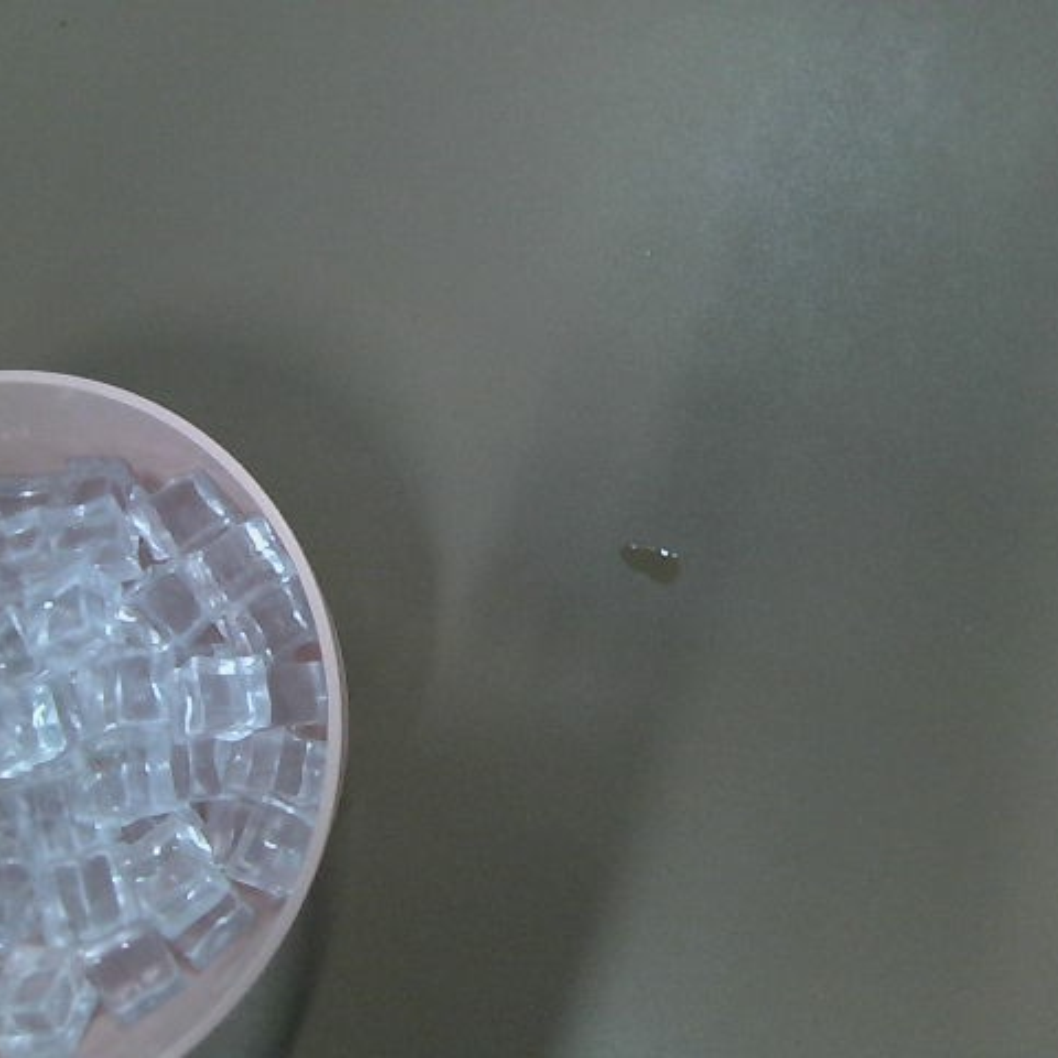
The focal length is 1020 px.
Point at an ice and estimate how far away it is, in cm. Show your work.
Position in the image: (133, 968)
Endpoints: (115, 940), (152, 1007)
Apparent size = sqrt((152 - 115)^2 + (1007 - 940)^2) = 77 px
True size ≈ 2.4 cm
Distance = focal length * true size / apparent size = 1020 * 2.4 / 77 = 31.8 cm
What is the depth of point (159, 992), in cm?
30.3
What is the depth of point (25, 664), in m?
0.303
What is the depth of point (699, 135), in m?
0.384
